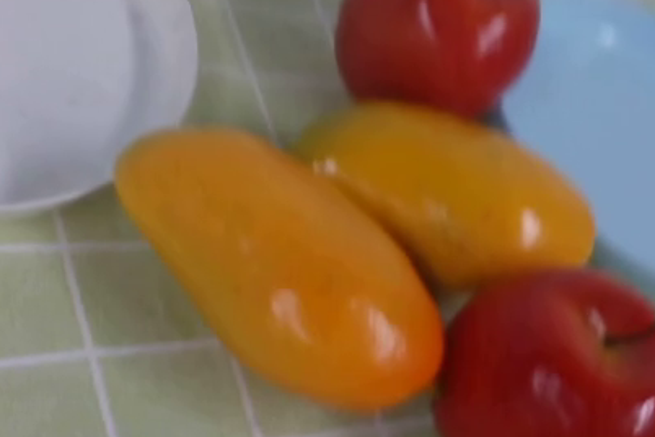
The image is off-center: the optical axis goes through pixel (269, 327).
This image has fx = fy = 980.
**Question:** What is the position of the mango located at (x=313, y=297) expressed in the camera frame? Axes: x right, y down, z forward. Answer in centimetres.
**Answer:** 1.3, -0.9, 29.0

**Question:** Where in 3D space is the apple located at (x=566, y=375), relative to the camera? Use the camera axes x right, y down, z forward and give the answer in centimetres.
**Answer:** 8.8, 1.4, 29.2

